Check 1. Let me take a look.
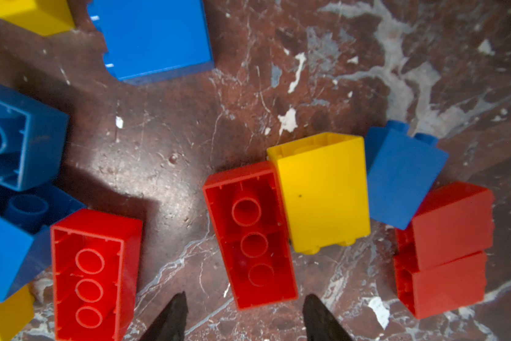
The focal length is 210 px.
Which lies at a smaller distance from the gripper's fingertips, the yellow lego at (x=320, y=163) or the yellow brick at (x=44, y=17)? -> The yellow lego
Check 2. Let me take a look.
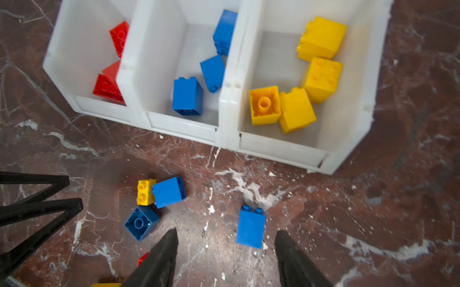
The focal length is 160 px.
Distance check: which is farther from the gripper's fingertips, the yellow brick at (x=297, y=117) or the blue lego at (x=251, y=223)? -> The yellow brick
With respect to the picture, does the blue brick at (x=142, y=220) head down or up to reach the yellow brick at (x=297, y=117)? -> Up
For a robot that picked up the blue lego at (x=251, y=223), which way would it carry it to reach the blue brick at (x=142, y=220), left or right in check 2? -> Left
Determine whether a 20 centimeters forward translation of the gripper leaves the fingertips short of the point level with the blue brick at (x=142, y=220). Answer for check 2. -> No
